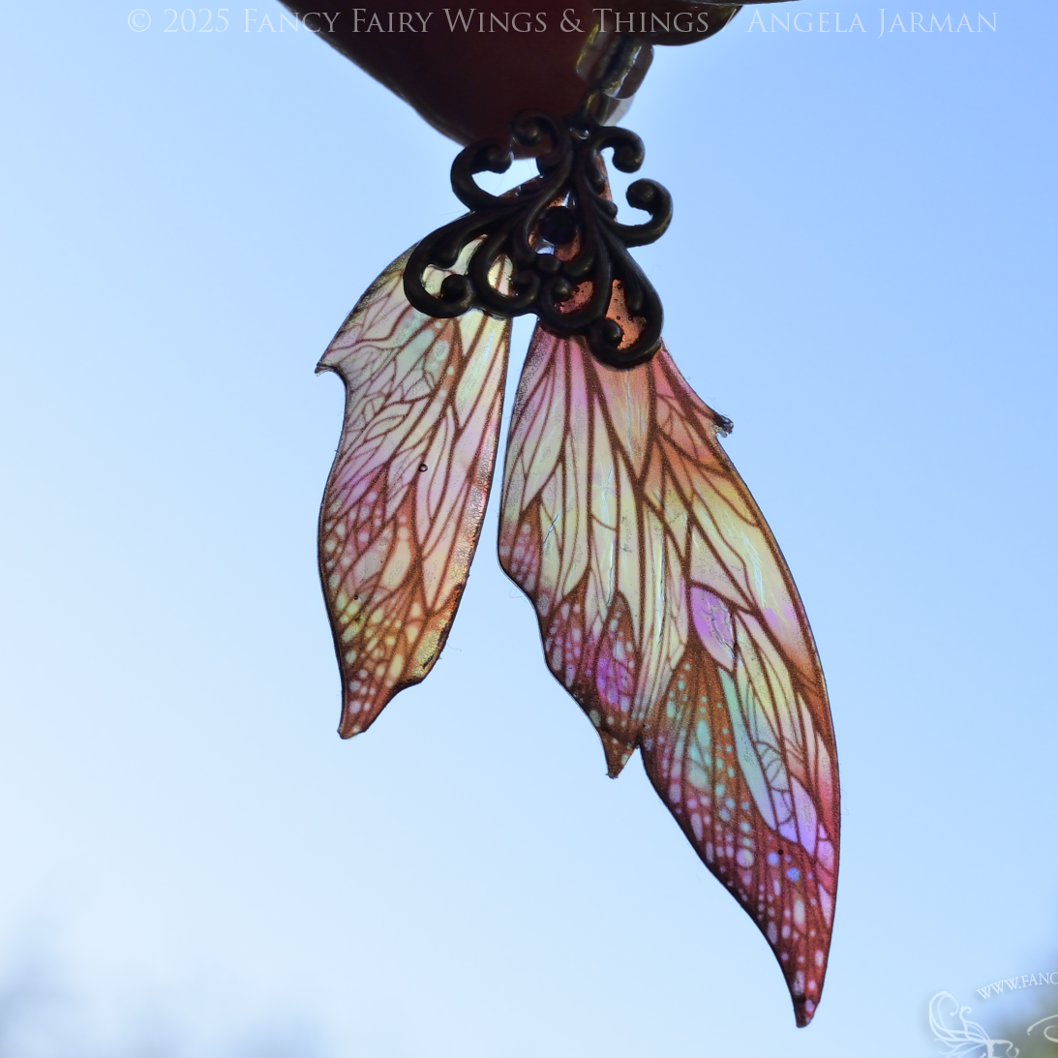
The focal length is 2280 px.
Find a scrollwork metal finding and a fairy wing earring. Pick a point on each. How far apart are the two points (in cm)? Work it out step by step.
Scrollwork metal finding: at (552, 237), depth ≈ 11.9 cm
Fairy wing earring: at (584, 514), depth ≈ 12.5 cm
Offset in the image plane ≈ 1.4 cm
Depth offset = 12.5 - 11.9 = 0.6 cm
Total distance = sqrt(offset in the image plane^2 + depth offset^2) = sqrt(1.4^2 + 0.6^2) = 1.5 cm
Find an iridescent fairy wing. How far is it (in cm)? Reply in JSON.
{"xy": [677, 632], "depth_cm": 12.5}
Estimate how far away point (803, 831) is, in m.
0.12
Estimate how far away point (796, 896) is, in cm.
12.1
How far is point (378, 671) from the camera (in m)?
0.12
